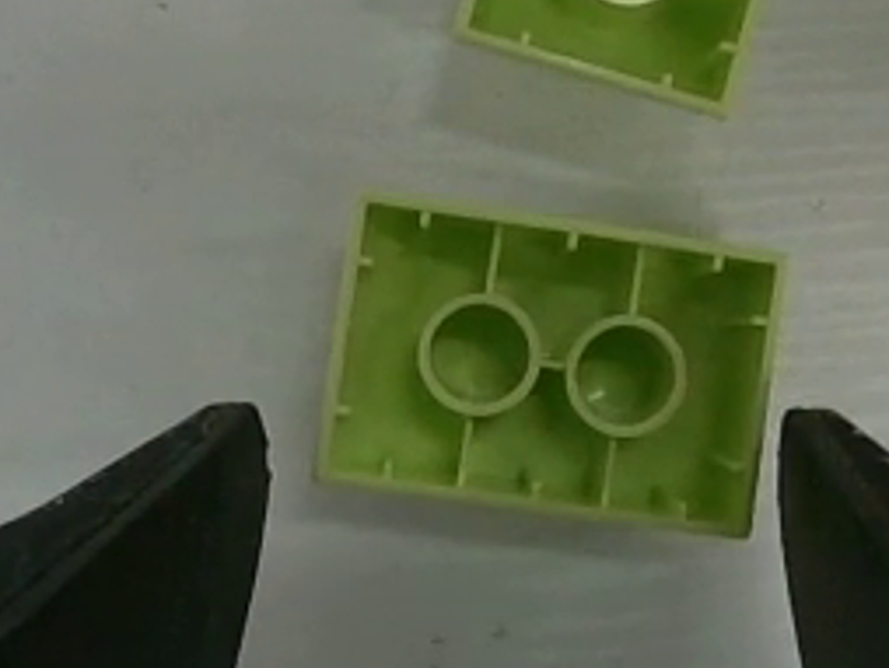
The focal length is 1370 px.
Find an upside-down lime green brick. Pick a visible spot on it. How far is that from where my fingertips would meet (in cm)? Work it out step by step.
Where the fingertips would meet: pixel (539, 438), depth ≈ 14.9 cm
Upside-down lime green brick: pixel (554, 361), depth ≈ 15.0 cm
Forward = object depth - fingertip depth = 15.0 - 14.9 = 0.1 cm
Right of the fingertips ≈ 0.2 cm
Down from the fingertips ≈ -0.8 cm
Straight-line distance = sqrt(forward^2 + right^2 + down^2) = sqrt(0.1^2 + 0.2^2 + (-0.8)^2) = 0.8 cm
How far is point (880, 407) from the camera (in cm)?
17.3
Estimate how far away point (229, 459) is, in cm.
13.8
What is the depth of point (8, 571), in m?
0.10
